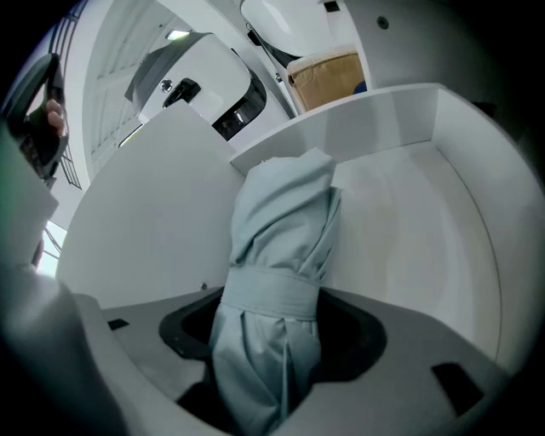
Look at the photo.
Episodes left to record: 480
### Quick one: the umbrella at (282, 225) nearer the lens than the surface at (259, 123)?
yes

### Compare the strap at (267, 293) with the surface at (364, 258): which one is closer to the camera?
the strap at (267, 293)

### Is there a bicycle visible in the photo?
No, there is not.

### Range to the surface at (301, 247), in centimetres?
roughly 6.8 centimeters

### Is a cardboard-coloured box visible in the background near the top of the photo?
Yes, it is.

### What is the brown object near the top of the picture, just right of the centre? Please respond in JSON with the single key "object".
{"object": "cardboard box"}

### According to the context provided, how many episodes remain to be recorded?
There are 480 episodes left to record.

